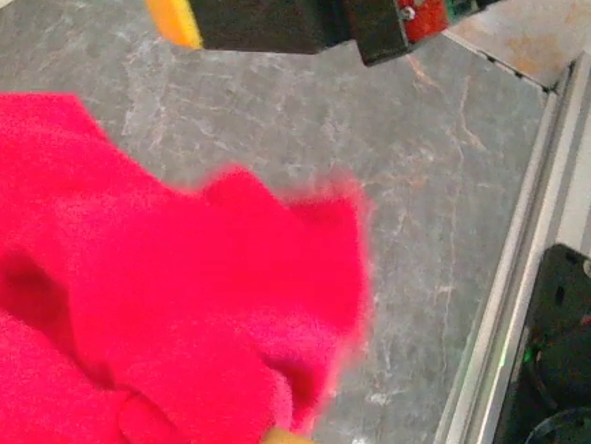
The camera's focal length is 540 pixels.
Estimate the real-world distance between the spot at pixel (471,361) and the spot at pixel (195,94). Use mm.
274

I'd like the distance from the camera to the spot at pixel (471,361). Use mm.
378

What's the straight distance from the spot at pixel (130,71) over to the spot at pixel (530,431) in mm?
372

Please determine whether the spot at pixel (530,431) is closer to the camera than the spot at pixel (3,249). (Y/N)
N

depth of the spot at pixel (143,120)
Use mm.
378

